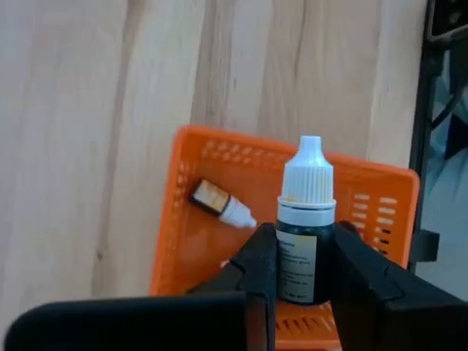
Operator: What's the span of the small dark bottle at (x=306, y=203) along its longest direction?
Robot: Based on the photo, the length of the small dark bottle at (x=306, y=203) is estimated at 1.9 in.
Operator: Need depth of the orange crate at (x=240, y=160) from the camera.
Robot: The orange crate at (x=240, y=160) has a depth from the camera of 8.1 in.
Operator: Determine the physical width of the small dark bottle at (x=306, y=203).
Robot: For the small dark bottle at (x=306, y=203), the width is 0.6 in.
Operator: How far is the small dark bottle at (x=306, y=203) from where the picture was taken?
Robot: The small dark bottle at (x=306, y=203) has a depth from the camera of 3.5 in.
